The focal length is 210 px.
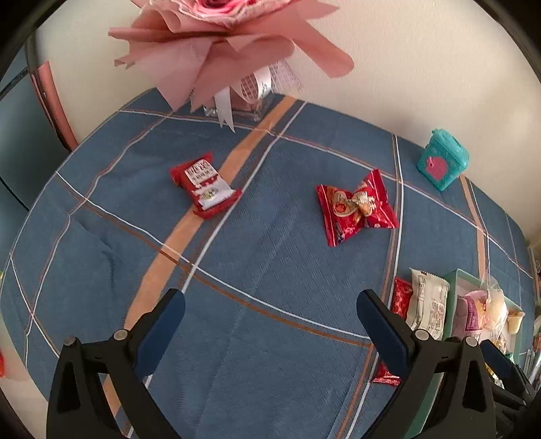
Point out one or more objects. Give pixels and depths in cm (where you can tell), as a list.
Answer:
- red pillow snack (355, 209): 19.9 cm
- red-white bar (205, 184): 21.3 cm
- glass vase (243, 107)
- teal box (443, 160)

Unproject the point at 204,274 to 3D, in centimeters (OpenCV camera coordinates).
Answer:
(-6.2, 4.1, 19.0)

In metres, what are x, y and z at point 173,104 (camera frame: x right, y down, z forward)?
(-0.121, -0.161, 0.205)

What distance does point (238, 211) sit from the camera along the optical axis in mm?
226

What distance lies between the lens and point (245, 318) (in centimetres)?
17.3

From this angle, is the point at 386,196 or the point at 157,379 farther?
the point at 386,196

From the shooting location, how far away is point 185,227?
0.212 metres

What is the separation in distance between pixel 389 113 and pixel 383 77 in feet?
0.258

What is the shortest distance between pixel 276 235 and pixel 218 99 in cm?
19.5

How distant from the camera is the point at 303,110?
34.6cm

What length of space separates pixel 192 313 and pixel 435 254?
11.74 inches

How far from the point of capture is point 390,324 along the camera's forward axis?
0.230ft

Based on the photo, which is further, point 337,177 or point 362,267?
point 337,177

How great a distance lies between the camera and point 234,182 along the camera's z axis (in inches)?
9.62

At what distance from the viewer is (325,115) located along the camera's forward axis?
13.48 inches

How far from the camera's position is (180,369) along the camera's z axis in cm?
14.4

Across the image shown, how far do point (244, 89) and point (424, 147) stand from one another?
39.3 centimetres

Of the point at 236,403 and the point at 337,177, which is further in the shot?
the point at 337,177
